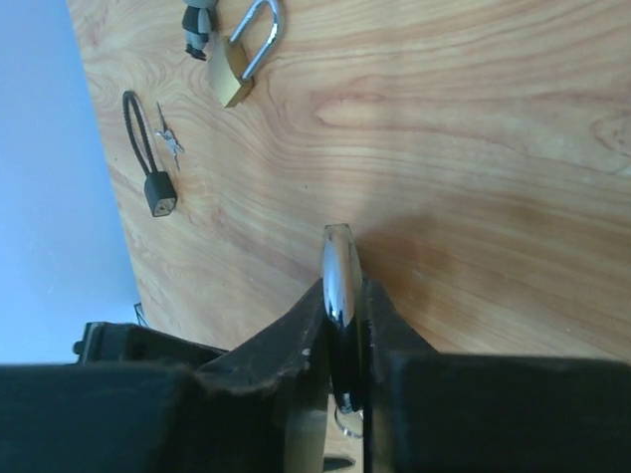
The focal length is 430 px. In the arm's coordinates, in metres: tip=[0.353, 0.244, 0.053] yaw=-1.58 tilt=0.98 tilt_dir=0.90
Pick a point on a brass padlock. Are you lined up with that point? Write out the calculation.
Brass padlock: at (233, 69)
Spot straight below the gripper: (418, 259)
Offset right in the image ≈ -0.126 m
Offset up in the image ≈ 0.076 m
Image right, in the arm's axes = (cos(yaw), sin(yaw)) = (cos(-1.58), sin(-1.58)) = (-0.009, -1.000)
Image up, in the arm's axes = (-sin(yaw), cos(yaw)) = (1.000, -0.009)
Move = offset right × image right + offset up × image up = -0.126 × (-0.009, -1.000) + 0.076 × (1.000, -0.009) = (0.077, 0.125) m
Target = tip + move = (0.353, 0.244) + (0.077, 0.125) = (0.430, 0.369) m
Distance to move = √(0.077² + 0.125²) = 0.147 m
Lined up (within 0.02 m)? 0.147 ≥ 0.02, so no
